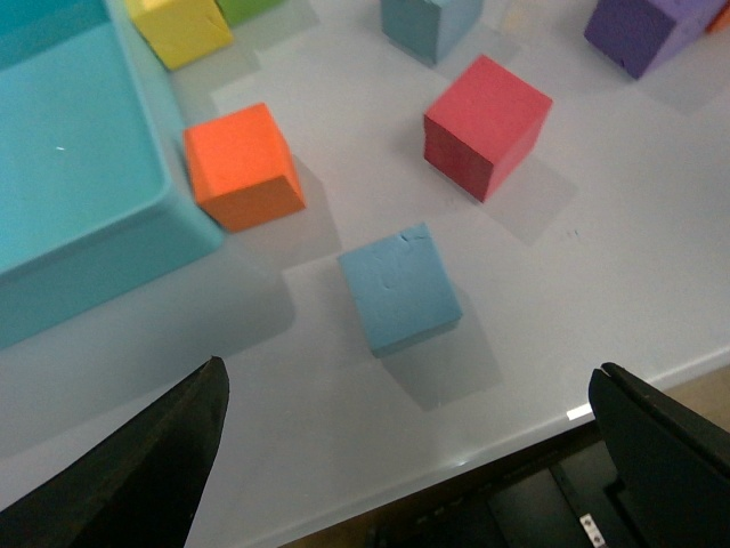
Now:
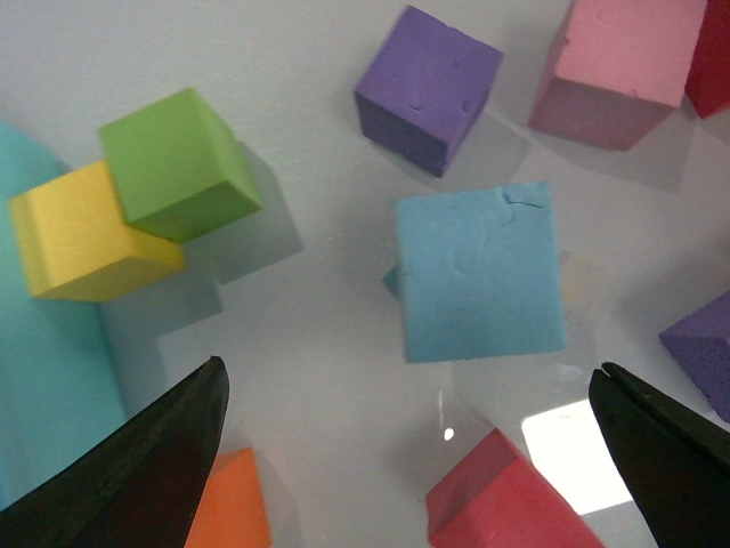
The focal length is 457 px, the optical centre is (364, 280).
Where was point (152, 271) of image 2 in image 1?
[211, 26]
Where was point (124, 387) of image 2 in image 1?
[188, 124]
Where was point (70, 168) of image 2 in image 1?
out of view
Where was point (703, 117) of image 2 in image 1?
out of view
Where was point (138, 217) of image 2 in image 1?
out of view
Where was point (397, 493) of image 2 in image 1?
[401, 165]
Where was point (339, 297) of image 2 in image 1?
[348, 47]
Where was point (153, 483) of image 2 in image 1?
on the gripper
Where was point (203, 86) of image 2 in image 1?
out of view
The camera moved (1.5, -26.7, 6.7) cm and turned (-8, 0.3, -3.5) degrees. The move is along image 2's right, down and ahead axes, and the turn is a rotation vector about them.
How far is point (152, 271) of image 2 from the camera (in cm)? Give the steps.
In image 1: (211, 26)
Lens distortion: small
Corrected for the turn = (211, 26) rotated by (8, -0.3, 3.5) degrees = (213, -76)
Shift in y = -76 - 271 = -347 px
Pixels from centre = -76 - 280 = -356 px
Depth = (focal length * move down - pixels from centre * move ahead) / shift = (457 * (-26.7) - (-356) * 6.7) / (-347) = (-12201.9 - (-2385.2)) / (-347) = -9816.7 / (-347) = 28.3 cm
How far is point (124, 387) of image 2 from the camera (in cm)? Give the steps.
In image 1: (188, 124)
Lens distortion: small
Corrected for the turn = (188, 124) rotated by (8, -0.3, 3.5) degrees = (187, 37)
Shift in y = 37 - 387 = -350 px
Pixels from centre = 37 - 280 = -243 px
Depth = (focal length * move down - pixels from centre * move ahead) / shift = (457 * (-26.7) - (-243) * 6.7) / (-350) = (-12201.9 - (-1628.1)) / (-350) = -10573.8 / (-350) = 30.2 cm
